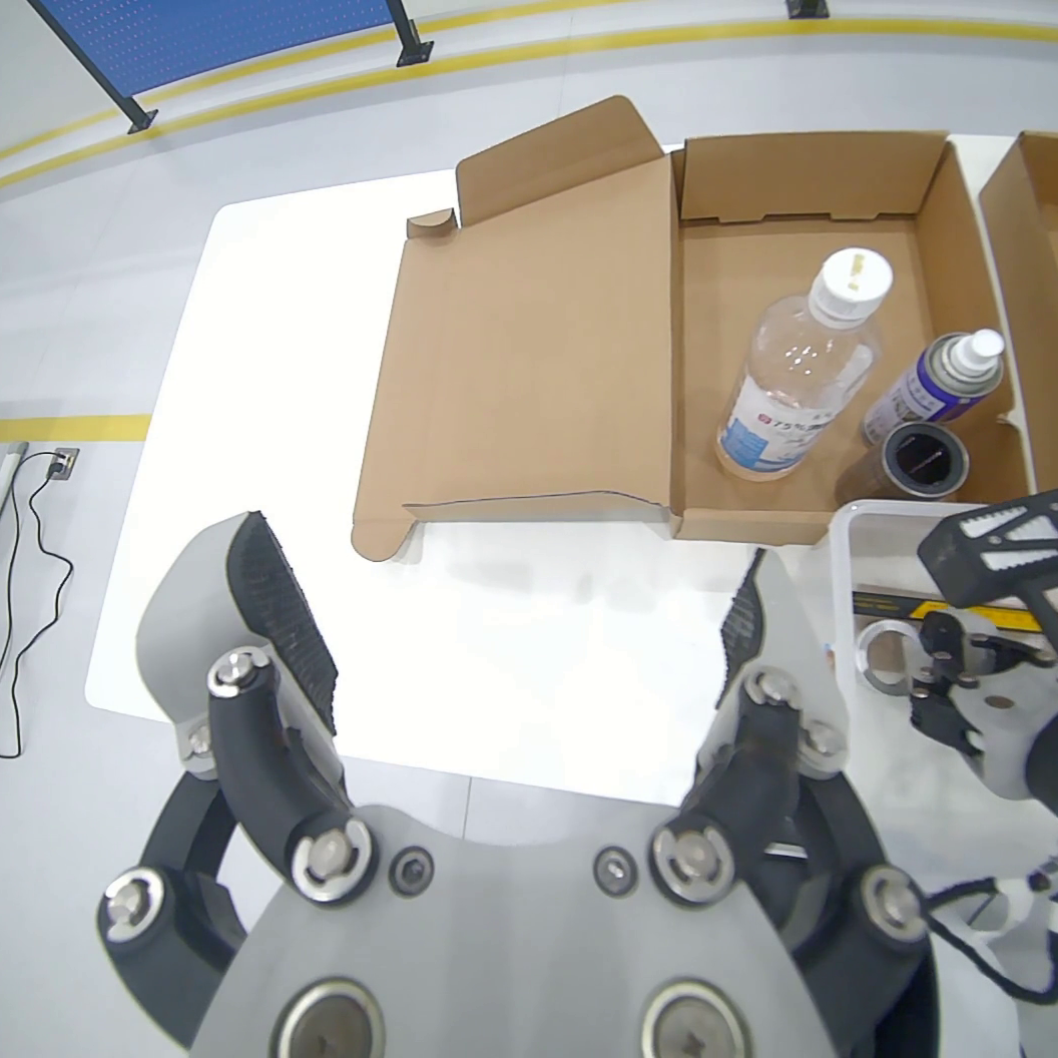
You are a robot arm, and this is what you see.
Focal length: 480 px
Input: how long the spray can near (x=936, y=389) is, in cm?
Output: 10.5cm
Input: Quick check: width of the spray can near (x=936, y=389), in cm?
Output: 4.2cm
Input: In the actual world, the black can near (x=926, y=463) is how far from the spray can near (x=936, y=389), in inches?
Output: 1.8in
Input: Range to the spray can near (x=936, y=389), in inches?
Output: 10.9in
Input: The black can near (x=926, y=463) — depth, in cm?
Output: 29.5cm
